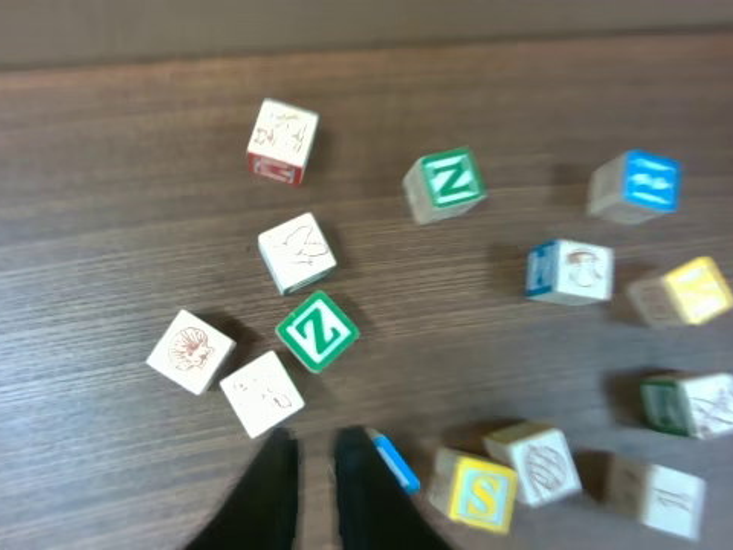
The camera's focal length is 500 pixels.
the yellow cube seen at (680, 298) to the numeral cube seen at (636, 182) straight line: 2.6 inches
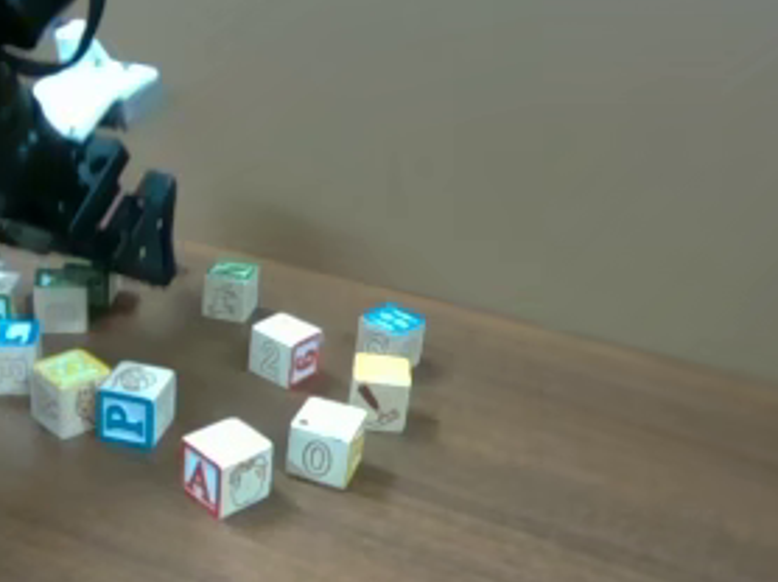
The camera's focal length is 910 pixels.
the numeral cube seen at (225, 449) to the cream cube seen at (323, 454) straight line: 2.0 inches
